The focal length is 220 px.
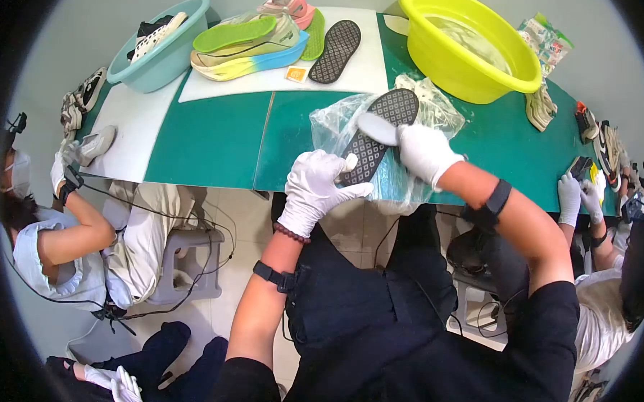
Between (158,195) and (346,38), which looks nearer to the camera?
(346,38)

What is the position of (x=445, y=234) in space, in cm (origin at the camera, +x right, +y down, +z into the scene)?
(68.0, 19.2, 107.1)

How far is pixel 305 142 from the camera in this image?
403 mm

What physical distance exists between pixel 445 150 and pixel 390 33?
16.28 inches

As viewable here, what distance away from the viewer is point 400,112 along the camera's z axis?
15.97 inches

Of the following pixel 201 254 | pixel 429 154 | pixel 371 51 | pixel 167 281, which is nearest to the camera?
pixel 429 154

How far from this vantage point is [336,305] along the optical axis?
0.44m

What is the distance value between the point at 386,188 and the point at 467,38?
514mm

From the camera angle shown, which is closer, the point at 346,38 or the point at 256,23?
the point at 256,23

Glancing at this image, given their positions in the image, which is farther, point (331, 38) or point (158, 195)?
point (158, 195)

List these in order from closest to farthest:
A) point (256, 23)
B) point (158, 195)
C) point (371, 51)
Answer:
point (256, 23) → point (371, 51) → point (158, 195)

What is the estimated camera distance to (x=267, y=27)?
12.17 inches

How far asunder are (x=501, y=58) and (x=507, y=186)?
1.525 feet

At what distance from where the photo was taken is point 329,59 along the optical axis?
0.43 meters

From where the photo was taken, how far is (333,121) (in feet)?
1.33

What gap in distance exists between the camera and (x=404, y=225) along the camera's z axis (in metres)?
0.75

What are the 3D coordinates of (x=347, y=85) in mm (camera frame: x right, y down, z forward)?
(52, -243, 417)

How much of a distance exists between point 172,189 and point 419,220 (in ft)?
2.95

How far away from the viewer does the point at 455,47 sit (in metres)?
0.26

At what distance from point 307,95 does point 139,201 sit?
2.026 feet

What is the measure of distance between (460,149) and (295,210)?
363 mm

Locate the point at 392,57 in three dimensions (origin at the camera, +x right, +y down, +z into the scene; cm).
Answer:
(16.8, -35.1, 43.7)

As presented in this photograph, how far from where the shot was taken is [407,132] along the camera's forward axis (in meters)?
0.32
